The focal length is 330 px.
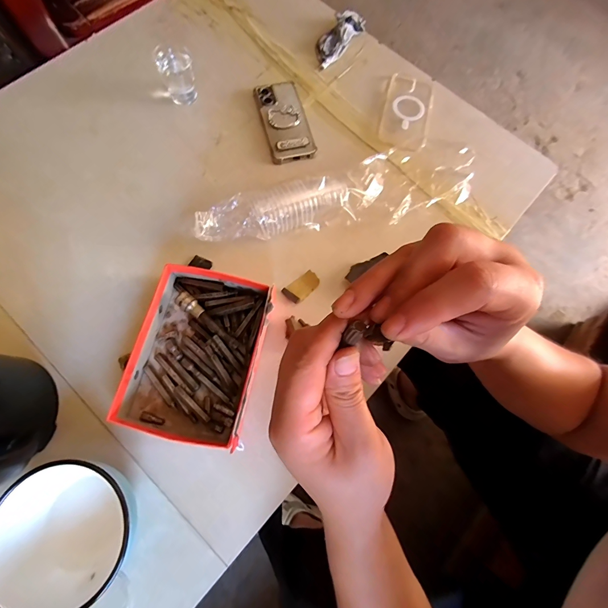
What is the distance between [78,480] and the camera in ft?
1.354

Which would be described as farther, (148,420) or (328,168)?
(328,168)

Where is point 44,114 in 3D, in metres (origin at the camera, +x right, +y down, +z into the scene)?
(-0.439, -0.321, 0.561)

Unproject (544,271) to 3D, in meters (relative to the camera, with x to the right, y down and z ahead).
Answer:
(0.725, -0.097, 1.001)

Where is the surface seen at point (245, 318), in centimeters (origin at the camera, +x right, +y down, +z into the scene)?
(-7.9, 2.0, 44.8)

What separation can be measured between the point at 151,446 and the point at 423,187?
0.557 metres

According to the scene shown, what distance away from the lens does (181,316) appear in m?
0.467

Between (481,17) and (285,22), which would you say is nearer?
(285,22)

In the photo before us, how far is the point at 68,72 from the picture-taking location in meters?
0.589

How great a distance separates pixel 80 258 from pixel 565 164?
4.615ft

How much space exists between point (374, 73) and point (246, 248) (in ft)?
1.432

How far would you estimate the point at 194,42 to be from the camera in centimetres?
62.5

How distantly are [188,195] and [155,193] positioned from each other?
5.1cm

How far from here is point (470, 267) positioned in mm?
144

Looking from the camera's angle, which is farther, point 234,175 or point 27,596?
point 234,175

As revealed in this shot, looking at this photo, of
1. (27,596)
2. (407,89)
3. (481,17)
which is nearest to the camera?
(27,596)

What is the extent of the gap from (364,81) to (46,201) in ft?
1.910

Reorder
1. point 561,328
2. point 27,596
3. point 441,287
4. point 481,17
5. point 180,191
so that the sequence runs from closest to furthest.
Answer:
point 441,287, point 27,596, point 180,191, point 561,328, point 481,17

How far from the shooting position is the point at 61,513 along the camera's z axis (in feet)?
1.265

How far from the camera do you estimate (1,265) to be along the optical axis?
473mm

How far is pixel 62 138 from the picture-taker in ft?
1.823

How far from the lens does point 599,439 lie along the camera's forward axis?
0.299m

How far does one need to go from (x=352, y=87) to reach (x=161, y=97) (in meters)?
0.344
